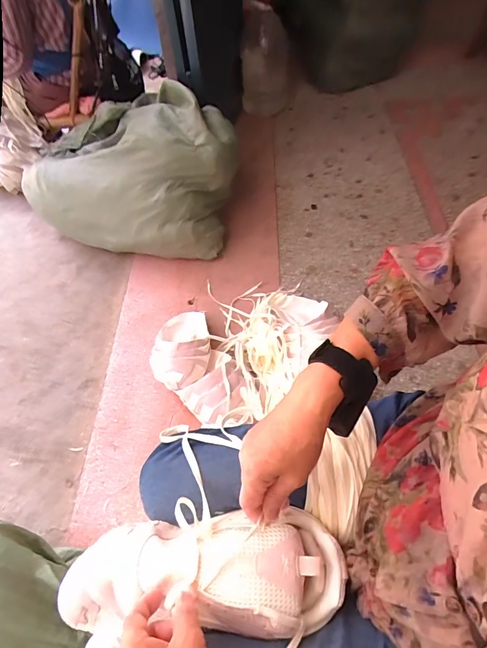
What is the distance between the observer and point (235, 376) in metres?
0.844

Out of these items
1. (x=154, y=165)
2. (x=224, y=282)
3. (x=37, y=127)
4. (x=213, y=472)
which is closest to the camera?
(x=213, y=472)

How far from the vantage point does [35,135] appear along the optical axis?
1374mm

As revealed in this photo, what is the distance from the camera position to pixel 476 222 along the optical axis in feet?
0.950

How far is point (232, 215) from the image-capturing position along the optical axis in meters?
1.247

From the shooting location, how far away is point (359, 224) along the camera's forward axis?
133.5cm

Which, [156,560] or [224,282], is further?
[224,282]

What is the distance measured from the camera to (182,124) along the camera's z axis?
107.0 cm

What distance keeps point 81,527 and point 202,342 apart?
19.81 inches

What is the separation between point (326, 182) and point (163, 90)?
693 mm

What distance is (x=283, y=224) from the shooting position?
1338 mm

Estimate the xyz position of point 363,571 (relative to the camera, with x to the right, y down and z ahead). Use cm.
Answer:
(11.5, 23.8, 34.2)

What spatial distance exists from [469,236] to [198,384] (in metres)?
0.647

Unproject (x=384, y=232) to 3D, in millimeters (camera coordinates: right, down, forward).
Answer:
(515, -335, 1303)

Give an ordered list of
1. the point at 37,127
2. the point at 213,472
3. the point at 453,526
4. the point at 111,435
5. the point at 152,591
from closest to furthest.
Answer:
the point at 453,526
the point at 152,591
the point at 213,472
the point at 111,435
the point at 37,127

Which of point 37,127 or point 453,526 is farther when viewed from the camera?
point 37,127

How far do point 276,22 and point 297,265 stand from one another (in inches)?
45.40

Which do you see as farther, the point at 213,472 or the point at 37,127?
the point at 37,127

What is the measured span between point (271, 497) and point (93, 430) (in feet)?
2.503

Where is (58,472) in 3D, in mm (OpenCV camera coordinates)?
(-469, 378, 904)

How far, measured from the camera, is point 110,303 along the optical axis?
3.907ft

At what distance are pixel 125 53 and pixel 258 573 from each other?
1.502 metres

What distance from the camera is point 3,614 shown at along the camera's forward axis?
0.605 m
